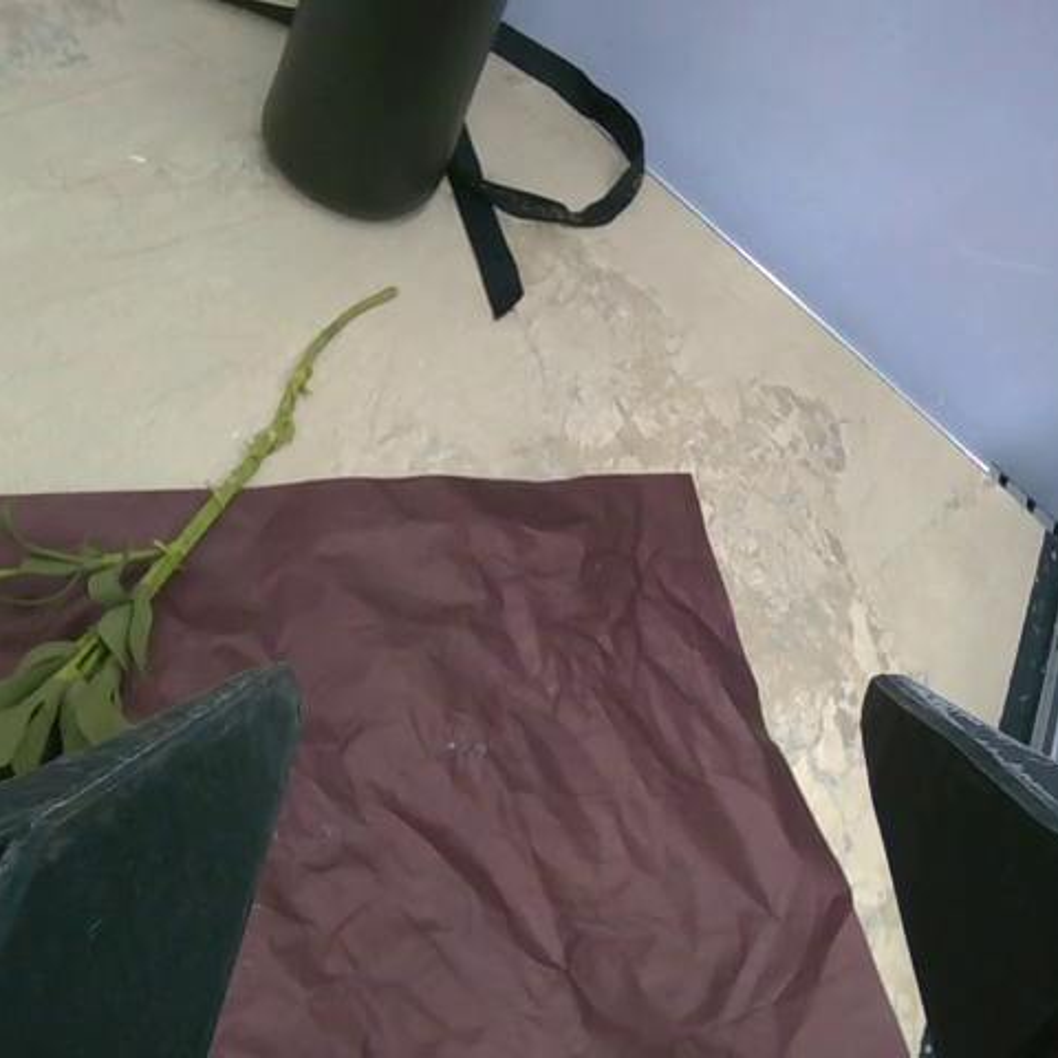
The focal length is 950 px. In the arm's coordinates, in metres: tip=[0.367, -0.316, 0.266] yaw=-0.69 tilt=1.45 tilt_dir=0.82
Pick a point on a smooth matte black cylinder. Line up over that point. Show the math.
Smooth matte black cylinder: at (382, 56)
Where the gripper would land: (291, 958)
Offset right in the picture: about -0.049 m, ignoring height (the point only appears right of the landing spot because of the viewpoint)
Offset up in the picture: about 0.366 m
Picture right, in the arm's axes = (cos(yaw), sin(yaw)) = (cos(-0.69), sin(-0.69)) = (0.771, -0.637)
Picture up, in the arm's axes = (-sin(yaw), cos(yaw)) = (0.637, 0.771)
Move = offset right * picture right + offset up * picture up = -0.049 * (0.771, -0.637) + 0.366 * (0.637, 0.771) = (0.195, 0.313) m
Goal = tip + move = (0.367, -0.316) + (0.195, 0.313) = (0.562, -0.003) m
Length of the move = sqrt(0.195^2 + 0.313^2) = 0.369 m
Lined up before the move (within 0.02 m)? 0.369 >= 0.02, so no
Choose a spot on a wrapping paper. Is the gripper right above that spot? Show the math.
Wrapping paper: at (556, 882)
Where the gripper would land: (291, 958)
Offset right in the picture: about 0.100 m
Offset up in the picture: about 0.037 m
Picture right, in the arm's axes = (cos(yaw), sin(yaw)) = (cos(-0.69), sin(-0.69)) = (0.771, -0.637)
Picture up, in the arm's axes = (-sin(yaw), cos(yaw)) = (0.637, 0.771)
Move = offset right * picture right + offset up * picture up = 0.100 * (0.771, -0.637) + 0.037 * (0.637, 0.771) = (0.101, -0.035) m
Goal = tip + move = (0.367, -0.316) + (0.101, -0.035) = (0.468, -0.351) m
Length of the move = sqrt(0.101^2 + (-0.035)^2) = 0.107 m
Lined up (within 0.02 m)? 0.107 >= 0.02, so no
